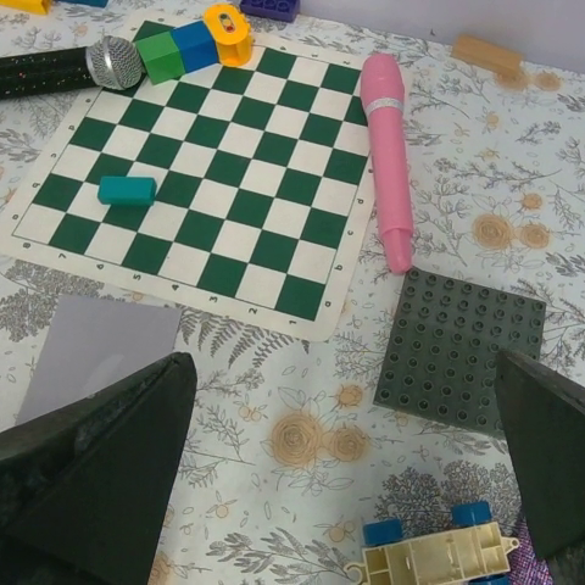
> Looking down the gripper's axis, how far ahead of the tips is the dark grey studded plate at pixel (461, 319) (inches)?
7.8 inches more.
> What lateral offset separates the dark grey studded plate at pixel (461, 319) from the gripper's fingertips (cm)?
Estimate: 10.1 centimetres right.
